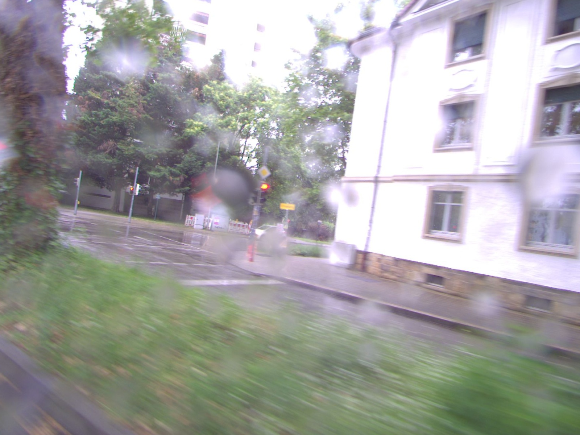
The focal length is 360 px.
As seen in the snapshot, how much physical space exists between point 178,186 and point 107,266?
31.2 meters

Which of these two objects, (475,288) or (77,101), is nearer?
(77,101)

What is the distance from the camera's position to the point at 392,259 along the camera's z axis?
526 inches

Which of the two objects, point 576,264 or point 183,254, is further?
point 183,254

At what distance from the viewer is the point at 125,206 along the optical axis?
4944 centimetres

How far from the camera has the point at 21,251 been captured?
5.78m

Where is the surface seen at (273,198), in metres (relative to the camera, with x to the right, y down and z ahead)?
(-1.79, -2.00, 39.78)

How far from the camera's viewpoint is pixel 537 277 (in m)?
9.63

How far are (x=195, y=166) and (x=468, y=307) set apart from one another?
30.2 meters

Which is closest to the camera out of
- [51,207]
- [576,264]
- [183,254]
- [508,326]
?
[51,207]

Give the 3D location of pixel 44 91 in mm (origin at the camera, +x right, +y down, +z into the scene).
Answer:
(-3878, -1919, 5973)

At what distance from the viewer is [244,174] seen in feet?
117

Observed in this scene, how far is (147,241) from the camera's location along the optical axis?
16349 mm

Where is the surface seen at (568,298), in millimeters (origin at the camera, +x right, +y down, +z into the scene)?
(7333, 2049, 8952)

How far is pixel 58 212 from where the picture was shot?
22.3ft

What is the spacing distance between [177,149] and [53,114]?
3092 cm

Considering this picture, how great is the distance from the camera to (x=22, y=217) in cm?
587

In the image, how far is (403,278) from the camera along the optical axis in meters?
12.8

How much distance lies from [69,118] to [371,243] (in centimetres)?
1121

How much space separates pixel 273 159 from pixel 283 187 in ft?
15.8

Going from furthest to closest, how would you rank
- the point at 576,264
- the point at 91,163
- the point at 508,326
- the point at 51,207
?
the point at 91,163, the point at 576,264, the point at 508,326, the point at 51,207

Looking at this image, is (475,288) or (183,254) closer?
(475,288)

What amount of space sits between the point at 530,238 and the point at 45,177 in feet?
39.2
